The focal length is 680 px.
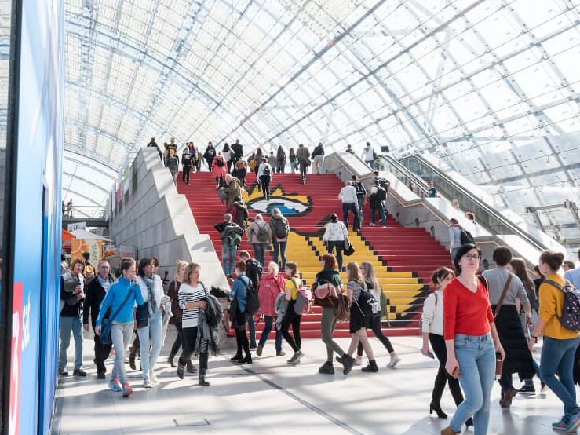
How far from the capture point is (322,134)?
4139cm

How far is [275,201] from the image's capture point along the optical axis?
22.2 m

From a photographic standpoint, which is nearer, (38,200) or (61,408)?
(38,200)

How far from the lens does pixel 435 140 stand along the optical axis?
33.9 metres

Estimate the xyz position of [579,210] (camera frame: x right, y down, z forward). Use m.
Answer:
(11.68, -0.31, 28.73)

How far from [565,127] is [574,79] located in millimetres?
2222

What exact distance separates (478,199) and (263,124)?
26.5m

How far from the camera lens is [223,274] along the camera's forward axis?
12.9 metres

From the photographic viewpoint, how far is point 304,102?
4020cm

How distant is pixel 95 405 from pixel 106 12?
38770 millimetres

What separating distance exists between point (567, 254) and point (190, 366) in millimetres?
12329

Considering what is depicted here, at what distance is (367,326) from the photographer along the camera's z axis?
9.52 m

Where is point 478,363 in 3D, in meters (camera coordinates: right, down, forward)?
(1.35, 1.06, 5.07)

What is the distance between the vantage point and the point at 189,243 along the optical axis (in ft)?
48.1

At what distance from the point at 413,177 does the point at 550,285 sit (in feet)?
55.6

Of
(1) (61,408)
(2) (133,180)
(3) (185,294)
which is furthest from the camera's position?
(2) (133,180)

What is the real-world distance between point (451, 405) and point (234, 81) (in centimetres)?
3766

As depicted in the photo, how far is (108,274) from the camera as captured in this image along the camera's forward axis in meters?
10.1

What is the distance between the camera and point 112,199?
4097 centimetres

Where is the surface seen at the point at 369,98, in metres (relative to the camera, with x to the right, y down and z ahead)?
(4.12, -6.23, 36.23)

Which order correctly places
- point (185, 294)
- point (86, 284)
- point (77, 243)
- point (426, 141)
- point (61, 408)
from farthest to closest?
1. point (426, 141)
2. point (77, 243)
3. point (86, 284)
4. point (185, 294)
5. point (61, 408)

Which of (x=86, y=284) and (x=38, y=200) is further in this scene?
(x=86, y=284)

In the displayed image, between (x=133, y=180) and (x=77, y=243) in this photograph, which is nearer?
(x=77, y=243)
